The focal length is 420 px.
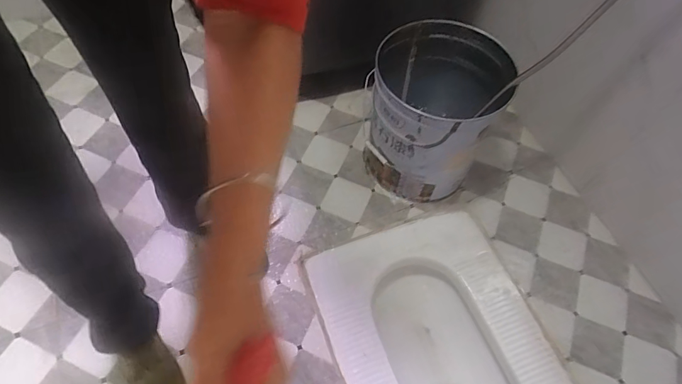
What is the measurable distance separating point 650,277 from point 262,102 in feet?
2.771

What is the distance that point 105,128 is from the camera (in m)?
1.118

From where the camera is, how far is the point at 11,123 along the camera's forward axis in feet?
1.513

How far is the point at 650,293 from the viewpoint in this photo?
32.85 inches

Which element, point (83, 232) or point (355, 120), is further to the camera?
point (355, 120)

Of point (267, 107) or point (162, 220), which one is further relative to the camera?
point (162, 220)

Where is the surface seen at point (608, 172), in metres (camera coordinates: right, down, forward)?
(0.480, -0.036, 0.760)

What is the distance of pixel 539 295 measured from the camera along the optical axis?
0.894 m

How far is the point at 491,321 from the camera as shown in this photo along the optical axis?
891 mm

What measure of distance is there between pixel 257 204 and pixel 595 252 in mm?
875

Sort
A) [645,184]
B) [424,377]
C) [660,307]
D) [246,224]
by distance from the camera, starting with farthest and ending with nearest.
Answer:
[424,377]
[660,307]
[645,184]
[246,224]

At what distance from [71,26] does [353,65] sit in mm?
707

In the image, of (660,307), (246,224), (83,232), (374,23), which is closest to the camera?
(246,224)

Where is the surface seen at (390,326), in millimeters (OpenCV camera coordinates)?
(120, 327, 1028)

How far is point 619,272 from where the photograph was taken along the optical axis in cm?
86.9

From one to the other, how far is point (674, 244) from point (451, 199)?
44.5 cm

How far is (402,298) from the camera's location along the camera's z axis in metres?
1.034

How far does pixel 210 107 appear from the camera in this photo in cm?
33.7

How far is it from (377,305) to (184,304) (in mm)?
451

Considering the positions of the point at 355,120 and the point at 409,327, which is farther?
the point at 355,120

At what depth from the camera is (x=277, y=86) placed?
0.335 metres

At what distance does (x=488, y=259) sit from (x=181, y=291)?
676 mm

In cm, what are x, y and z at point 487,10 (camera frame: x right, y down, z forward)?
(37.7, -46.6, 108.5)
